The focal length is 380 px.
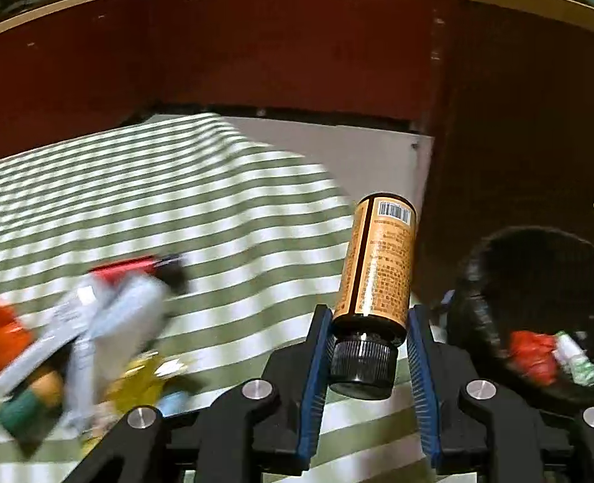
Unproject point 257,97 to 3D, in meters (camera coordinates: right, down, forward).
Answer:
(-0.216, -0.708, 1.811)

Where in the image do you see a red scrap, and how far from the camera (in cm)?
(533, 355), 32.5 cm

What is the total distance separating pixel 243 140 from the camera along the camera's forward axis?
393 mm

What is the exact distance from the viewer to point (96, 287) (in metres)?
0.218

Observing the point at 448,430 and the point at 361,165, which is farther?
the point at 361,165

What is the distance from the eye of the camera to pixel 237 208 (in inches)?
12.11

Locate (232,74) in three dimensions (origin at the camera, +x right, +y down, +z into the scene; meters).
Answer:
(-0.348, -0.812, 1.756)

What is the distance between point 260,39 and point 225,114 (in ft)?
1.535

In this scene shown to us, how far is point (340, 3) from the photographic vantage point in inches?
55.21

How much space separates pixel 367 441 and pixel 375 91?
1.699m

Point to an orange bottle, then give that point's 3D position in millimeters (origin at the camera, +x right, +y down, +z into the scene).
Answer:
(379, 269), at (25, 9, 117)

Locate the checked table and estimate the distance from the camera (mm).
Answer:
[135,196], 338 mm

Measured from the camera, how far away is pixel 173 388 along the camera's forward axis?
193 mm

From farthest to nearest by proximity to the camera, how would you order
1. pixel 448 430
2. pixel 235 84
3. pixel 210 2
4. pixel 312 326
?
pixel 235 84 > pixel 210 2 > pixel 312 326 > pixel 448 430

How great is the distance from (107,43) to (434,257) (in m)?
1.686

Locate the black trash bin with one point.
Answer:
[555, 314]

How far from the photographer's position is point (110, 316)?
193 mm

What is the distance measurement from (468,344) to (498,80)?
0.426m

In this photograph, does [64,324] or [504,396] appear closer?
[504,396]

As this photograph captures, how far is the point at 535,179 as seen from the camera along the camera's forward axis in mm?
581

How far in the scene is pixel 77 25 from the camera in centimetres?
125.3
